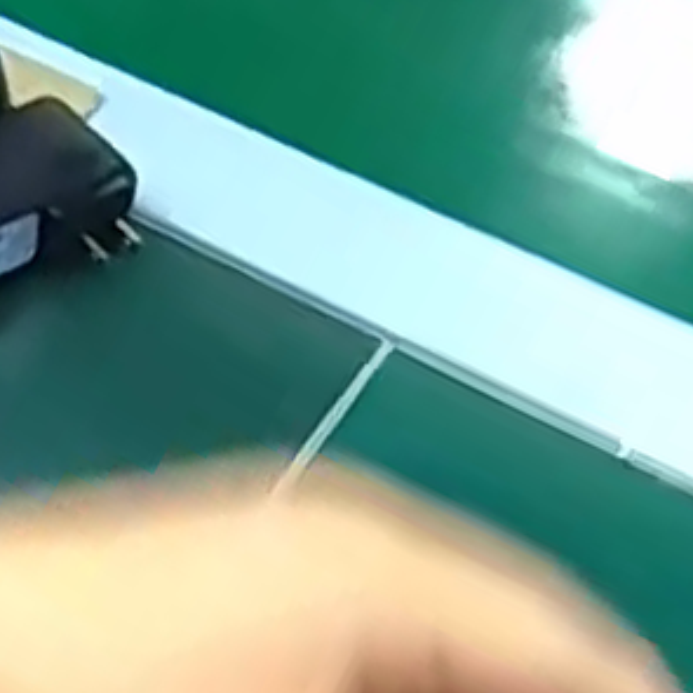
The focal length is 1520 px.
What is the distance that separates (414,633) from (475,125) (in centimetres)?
114.6

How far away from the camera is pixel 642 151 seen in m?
1.537

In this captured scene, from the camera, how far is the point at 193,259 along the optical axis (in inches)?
18.33

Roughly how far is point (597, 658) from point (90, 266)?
0.901ft

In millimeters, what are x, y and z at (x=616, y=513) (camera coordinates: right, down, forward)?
(105, 66, 610)

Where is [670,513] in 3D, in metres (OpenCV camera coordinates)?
(0.125, 0.065, 0.606)

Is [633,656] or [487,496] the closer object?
[633,656]

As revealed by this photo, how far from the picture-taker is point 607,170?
138.8 cm

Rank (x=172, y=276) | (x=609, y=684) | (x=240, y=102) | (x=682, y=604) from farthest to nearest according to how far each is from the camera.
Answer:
(x=240, y=102) → (x=682, y=604) → (x=172, y=276) → (x=609, y=684)

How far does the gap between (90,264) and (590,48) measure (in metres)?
1.122

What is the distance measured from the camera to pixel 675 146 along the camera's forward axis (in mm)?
1495

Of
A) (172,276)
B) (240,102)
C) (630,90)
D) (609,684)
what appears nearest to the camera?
(609,684)

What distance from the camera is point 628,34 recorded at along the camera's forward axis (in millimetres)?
1515

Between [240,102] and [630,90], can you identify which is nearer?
[240,102]

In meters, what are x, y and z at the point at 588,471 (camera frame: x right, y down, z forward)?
(0.095, 0.050, 0.619)

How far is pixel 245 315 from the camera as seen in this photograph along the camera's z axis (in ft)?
1.537

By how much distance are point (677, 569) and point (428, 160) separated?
78.0 centimetres

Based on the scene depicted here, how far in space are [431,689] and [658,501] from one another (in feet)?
1.313

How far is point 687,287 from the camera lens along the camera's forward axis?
1.391 meters

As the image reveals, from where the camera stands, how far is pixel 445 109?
1.319 m

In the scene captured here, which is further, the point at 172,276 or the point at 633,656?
the point at 172,276

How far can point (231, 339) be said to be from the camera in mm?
469

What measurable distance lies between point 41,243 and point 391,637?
0.274 m
